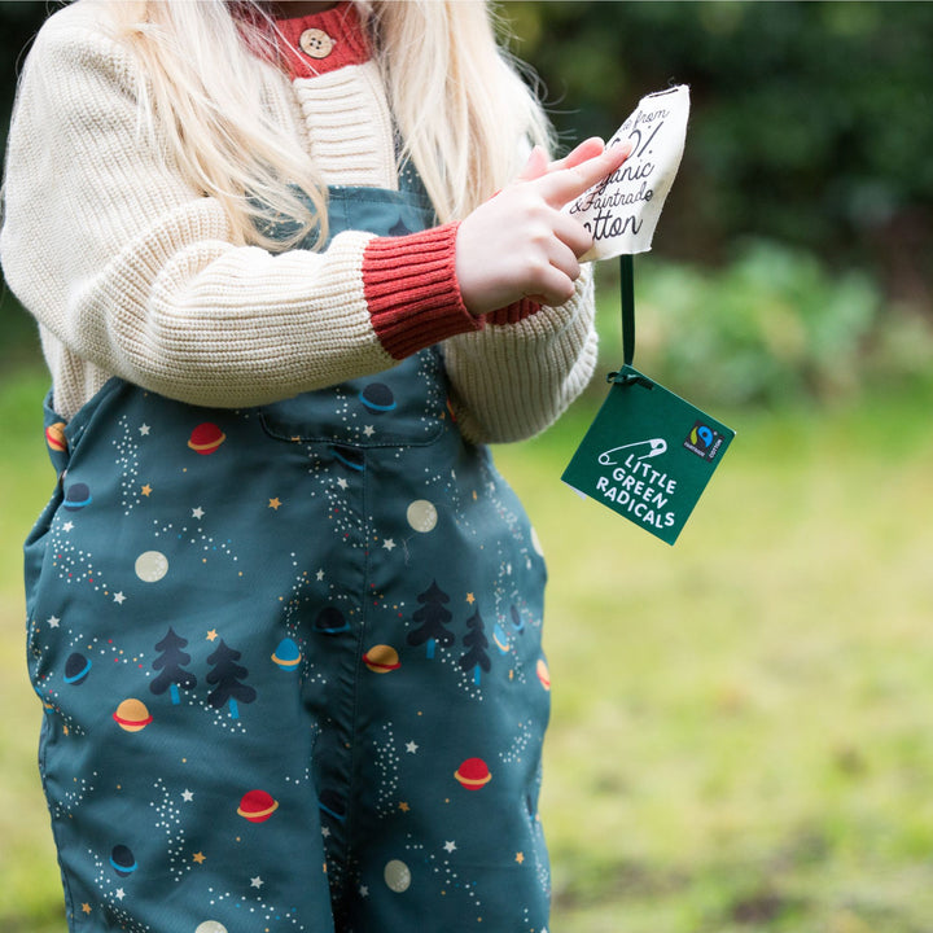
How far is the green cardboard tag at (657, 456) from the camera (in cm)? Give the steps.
Opposite edges: (592, 422), (706, 487)
True size ≈ 7.1 cm
Size in the image = √((706 - 592)² + (487 - 422)²) = 131 px
Focal length ≈ 4090 px
Depth = focal length × true size / size in the image = 4090 × 7.1 / 131 = 221.7 cm
